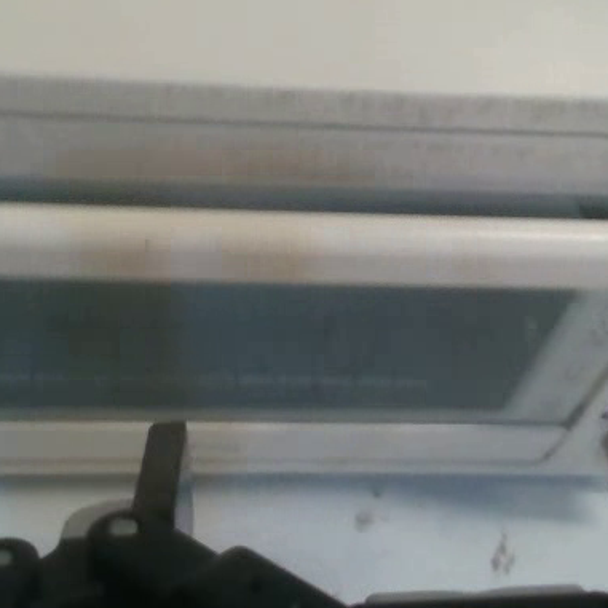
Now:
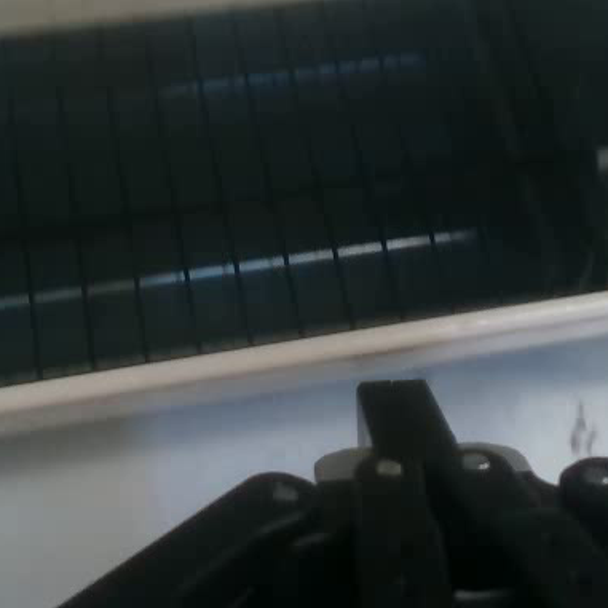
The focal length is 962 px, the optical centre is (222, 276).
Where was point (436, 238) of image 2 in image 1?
[401, 382]
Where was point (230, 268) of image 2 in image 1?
[232, 381]
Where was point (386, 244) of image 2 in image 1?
[361, 381]
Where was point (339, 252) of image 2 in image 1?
[321, 382]
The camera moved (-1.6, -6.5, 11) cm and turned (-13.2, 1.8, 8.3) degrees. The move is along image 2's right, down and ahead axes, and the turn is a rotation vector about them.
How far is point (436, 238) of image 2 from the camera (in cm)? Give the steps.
Same point in image 1: (401, 382)
Lens distortion: small
Without the rotation = (401, 382) rotated by (13.2, -1.8, -8.3) degrees = (368, 135)
Parallax in y = 135 - 238 = -103 px
Pixels from centre = 135 - 276 = -141 px
Depth = (focal length × move down - pixels from centre × move ahead) / parallax = (962 × (-6.5) - (-141) × 11) / (-103) = (-6253 - (-1551)) / (-103) = -4702 / (-103) = 45.7 cm
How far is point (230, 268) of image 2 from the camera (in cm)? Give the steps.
Same point in image 1: (232, 381)
Lens distortion: small
Without the rotation = (232, 381) rotated by (13.2, -1.8, -8.3) degrees = (201, 159)
Parallax in y = 159 - 268 = -109 px
Pixels from centre = 159 - 276 = -117 px
Depth = (focal length × move down - pixels from centre × move ahead) / parallax = (962 × (-6.5) - (-117) × 11) / (-109) = (-6253 - (-1287)) / (-109) = -4966 / (-109) = 45.6 cm
